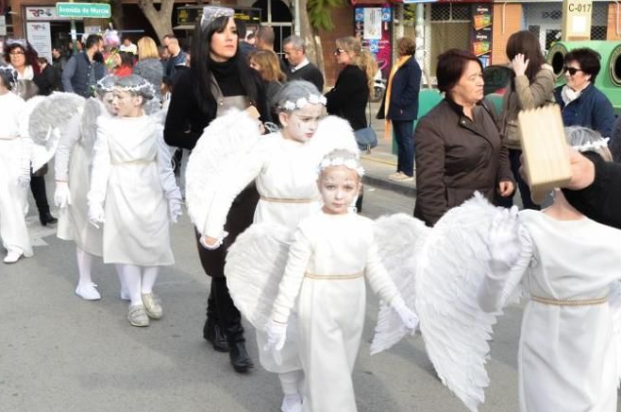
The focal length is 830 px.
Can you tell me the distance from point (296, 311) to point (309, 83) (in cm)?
117

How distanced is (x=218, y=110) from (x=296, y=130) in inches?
36.6

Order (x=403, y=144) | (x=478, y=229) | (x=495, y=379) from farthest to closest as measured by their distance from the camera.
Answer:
1. (x=403, y=144)
2. (x=495, y=379)
3. (x=478, y=229)

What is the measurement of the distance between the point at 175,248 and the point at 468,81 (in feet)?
13.2

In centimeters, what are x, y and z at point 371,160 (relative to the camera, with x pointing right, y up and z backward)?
(92, 69, -1255)

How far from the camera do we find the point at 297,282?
3.45 m

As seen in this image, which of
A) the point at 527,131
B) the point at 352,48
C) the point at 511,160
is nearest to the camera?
the point at 527,131

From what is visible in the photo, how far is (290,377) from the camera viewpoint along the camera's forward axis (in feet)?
13.2

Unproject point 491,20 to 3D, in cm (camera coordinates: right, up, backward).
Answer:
(605, 621, -2786)

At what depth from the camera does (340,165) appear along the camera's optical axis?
347cm

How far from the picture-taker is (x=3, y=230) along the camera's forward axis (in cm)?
745

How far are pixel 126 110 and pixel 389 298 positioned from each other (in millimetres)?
2720

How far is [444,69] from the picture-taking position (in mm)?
4557

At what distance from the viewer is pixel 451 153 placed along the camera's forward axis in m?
4.57

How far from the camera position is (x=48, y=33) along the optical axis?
29.2 meters

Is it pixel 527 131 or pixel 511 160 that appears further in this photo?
pixel 511 160

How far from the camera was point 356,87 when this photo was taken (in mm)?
9093

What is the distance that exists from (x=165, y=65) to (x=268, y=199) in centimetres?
863

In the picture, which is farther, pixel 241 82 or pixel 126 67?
pixel 126 67

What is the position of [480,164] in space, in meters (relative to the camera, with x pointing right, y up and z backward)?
(0.96, 0.23, -4.64)

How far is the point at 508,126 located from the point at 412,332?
341cm

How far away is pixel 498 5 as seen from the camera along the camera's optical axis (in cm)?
2769

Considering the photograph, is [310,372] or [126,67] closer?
[310,372]
